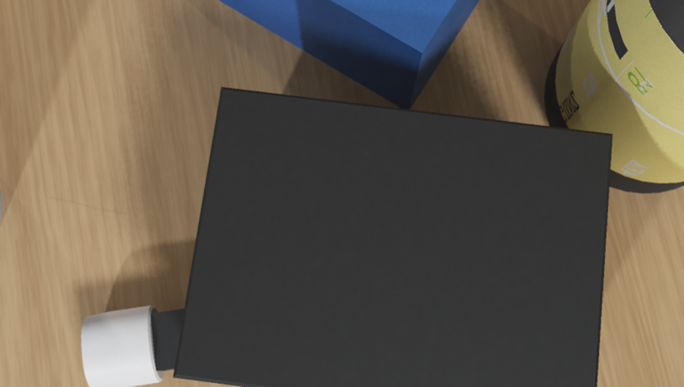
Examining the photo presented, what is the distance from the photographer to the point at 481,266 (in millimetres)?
188

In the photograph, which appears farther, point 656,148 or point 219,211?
point 656,148

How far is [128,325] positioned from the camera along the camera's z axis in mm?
234

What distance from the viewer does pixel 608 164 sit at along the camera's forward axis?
193mm

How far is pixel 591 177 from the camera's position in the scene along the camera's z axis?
0.632ft

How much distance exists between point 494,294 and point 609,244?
3.33 inches

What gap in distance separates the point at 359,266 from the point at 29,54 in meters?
0.146

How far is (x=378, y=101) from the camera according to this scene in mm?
267

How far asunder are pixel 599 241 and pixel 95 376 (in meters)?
0.139

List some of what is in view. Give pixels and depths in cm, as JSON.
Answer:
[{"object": "plug", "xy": [130, 346], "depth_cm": 23.2}]

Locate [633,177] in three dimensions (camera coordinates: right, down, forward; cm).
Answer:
(8.5, -0.5, 24.5)

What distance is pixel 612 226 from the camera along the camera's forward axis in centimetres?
25.8

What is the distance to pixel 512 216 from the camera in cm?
19.1

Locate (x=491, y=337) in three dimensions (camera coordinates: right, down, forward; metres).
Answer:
(0.033, 0.032, 0.185)

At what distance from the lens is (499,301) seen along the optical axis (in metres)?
0.187

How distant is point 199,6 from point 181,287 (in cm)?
9.2

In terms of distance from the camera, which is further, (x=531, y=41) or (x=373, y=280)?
(x=531, y=41)

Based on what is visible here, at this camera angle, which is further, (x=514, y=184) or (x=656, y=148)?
(x=656, y=148)
